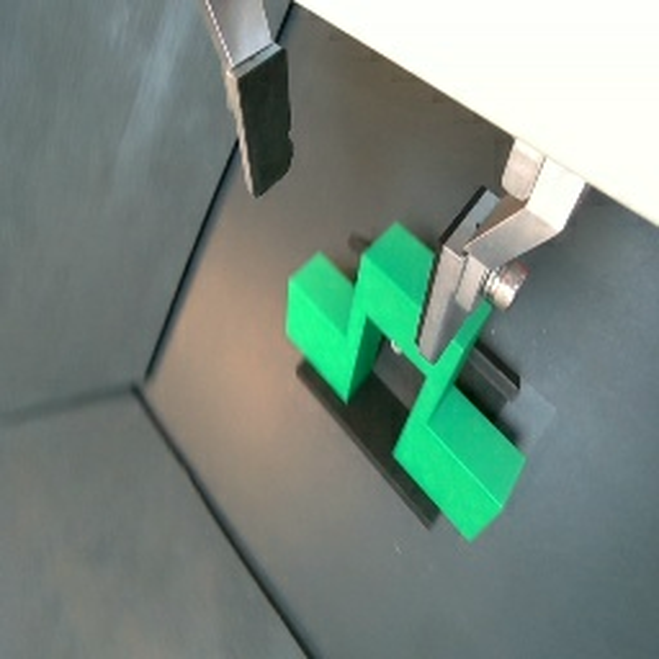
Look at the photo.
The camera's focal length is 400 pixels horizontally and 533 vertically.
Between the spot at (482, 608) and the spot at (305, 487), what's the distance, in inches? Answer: around 6 in
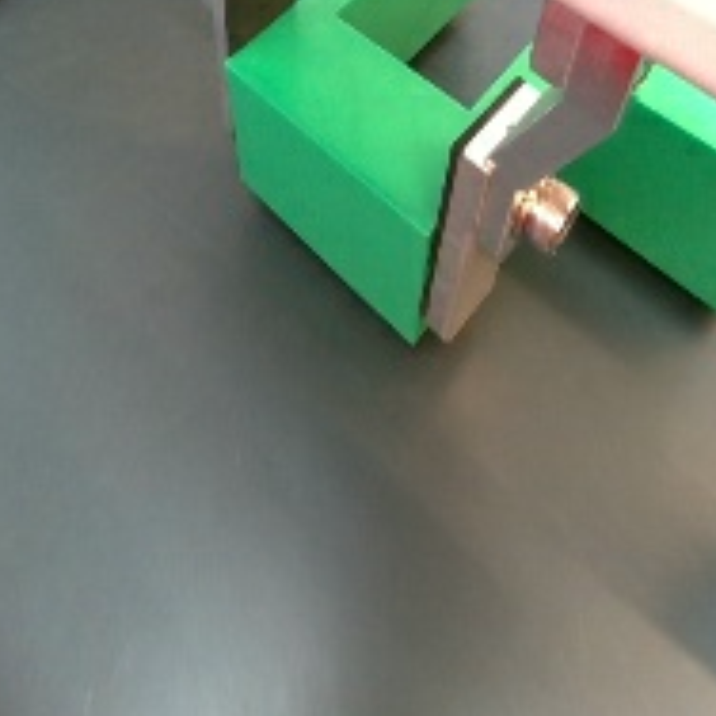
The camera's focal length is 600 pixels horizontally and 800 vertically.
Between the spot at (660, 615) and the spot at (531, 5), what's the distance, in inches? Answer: around 6 in
